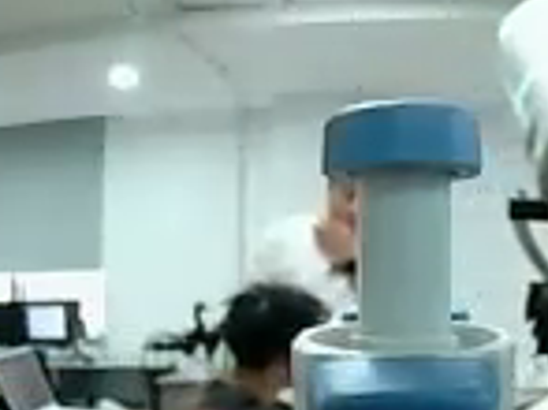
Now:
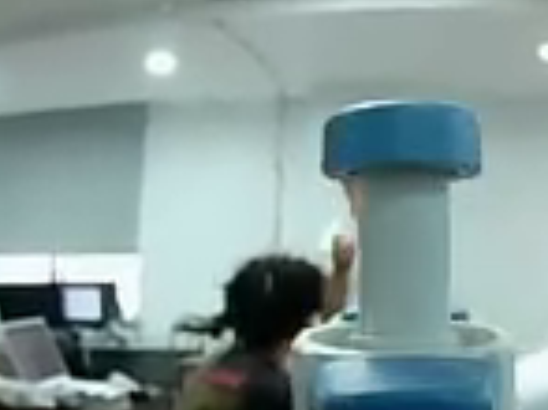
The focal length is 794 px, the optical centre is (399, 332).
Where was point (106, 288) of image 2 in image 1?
[69, 306]
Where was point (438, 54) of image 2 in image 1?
[404, 63]
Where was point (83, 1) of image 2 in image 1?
[49, 16]
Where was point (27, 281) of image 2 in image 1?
out of view
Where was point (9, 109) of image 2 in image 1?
out of view
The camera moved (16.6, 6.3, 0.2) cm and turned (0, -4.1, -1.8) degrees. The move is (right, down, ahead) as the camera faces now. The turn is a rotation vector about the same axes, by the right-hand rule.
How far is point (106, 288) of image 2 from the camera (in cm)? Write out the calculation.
In image 1: (69, 306)
Lens distortion: too large to triangulate
Depth ~ 546.1 cm
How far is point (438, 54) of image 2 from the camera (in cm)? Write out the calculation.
In image 1: (404, 63)
Lens distortion: too large to triangulate
Depth ~ 447.2 cm
